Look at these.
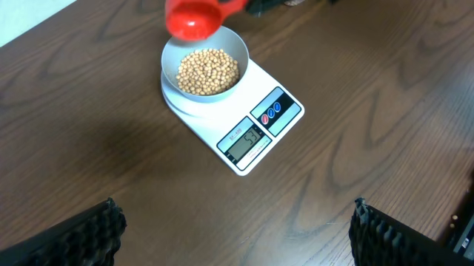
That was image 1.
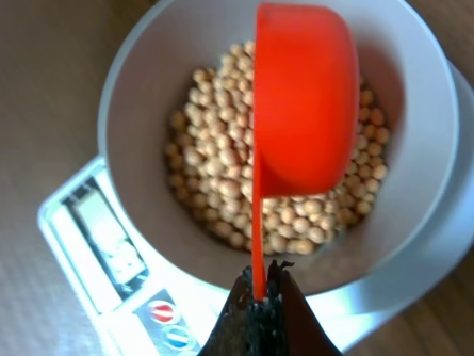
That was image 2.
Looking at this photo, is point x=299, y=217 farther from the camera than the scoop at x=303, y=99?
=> yes
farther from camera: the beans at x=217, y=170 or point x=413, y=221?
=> beans at x=217, y=170
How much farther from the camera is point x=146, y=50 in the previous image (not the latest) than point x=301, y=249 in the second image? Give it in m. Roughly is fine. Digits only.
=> 0.29
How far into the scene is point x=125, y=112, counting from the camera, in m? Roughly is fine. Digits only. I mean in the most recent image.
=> 0.14
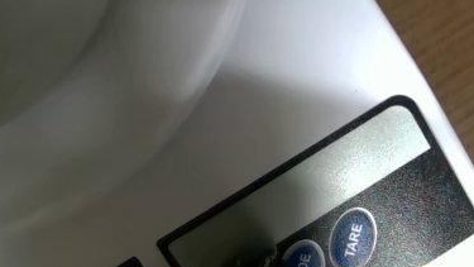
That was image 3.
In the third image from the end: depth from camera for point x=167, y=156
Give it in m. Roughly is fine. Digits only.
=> 0.37
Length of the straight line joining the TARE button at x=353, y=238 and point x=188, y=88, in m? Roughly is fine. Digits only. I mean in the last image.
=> 0.05
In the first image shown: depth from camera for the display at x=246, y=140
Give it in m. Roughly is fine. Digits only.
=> 0.36
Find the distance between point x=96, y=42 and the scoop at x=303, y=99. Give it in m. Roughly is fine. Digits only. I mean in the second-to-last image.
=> 0.19
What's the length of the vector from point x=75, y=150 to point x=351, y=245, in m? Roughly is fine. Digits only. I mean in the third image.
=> 0.07
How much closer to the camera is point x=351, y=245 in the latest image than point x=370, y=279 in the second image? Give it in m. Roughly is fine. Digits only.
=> 0.05
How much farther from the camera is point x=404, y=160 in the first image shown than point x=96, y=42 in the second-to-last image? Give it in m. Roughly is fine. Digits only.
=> 0.15
